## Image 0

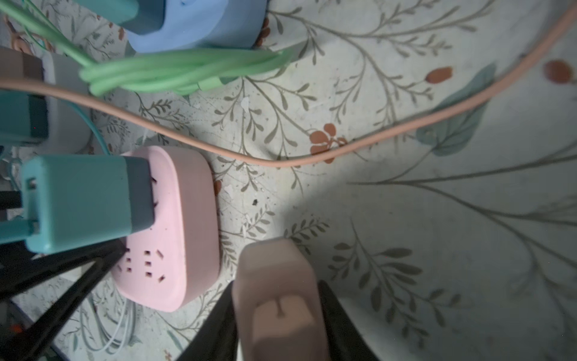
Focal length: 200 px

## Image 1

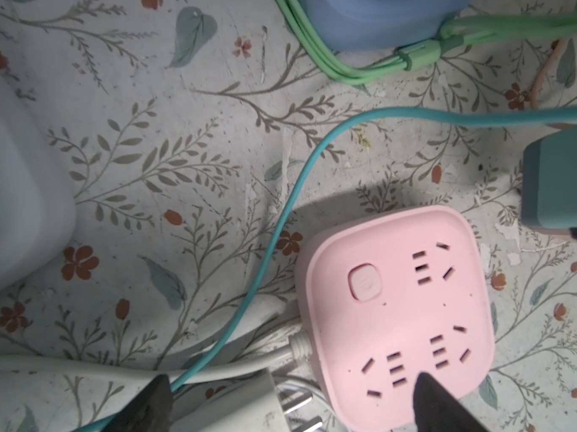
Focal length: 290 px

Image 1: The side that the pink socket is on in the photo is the right.
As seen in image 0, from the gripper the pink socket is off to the left.
